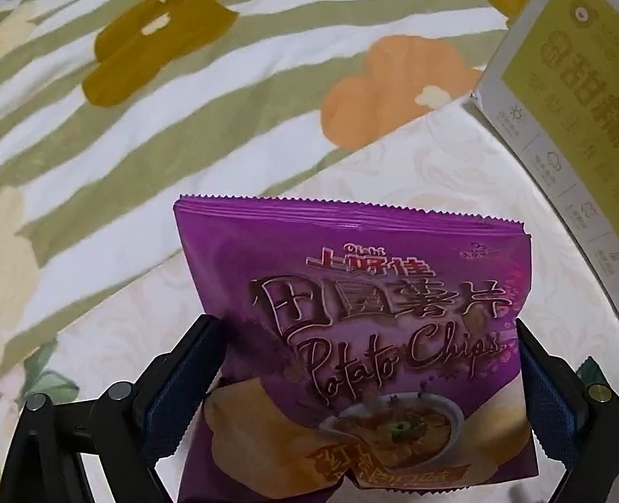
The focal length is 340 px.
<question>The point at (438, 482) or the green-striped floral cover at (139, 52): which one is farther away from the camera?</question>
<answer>The green-striped floral cover at (139, 52)</answer>
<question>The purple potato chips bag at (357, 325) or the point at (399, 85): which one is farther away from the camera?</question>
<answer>The point at (399, 85)</answer>
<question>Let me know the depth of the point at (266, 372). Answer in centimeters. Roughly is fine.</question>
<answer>9 centimeters</answer>
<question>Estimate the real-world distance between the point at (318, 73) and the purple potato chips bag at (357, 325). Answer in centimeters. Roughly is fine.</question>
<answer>39 centimeters</answer>
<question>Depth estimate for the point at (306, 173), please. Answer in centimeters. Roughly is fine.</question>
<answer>37 centimeters</answer>
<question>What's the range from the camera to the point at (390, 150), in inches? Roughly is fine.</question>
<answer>7 inches</answer>
